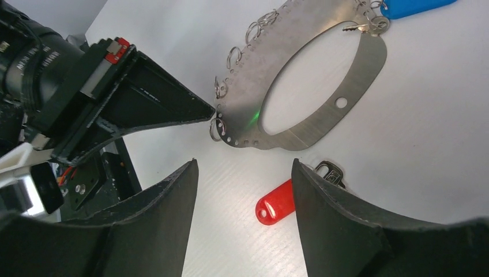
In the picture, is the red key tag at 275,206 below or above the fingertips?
The red key tag at 275,206 appears below the fingertips in the picture.

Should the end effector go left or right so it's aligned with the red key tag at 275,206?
For the red key tag at 275,206, it's right.

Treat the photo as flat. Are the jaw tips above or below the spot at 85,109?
The jaw tips appear below the spot at 85,109 in the photo.

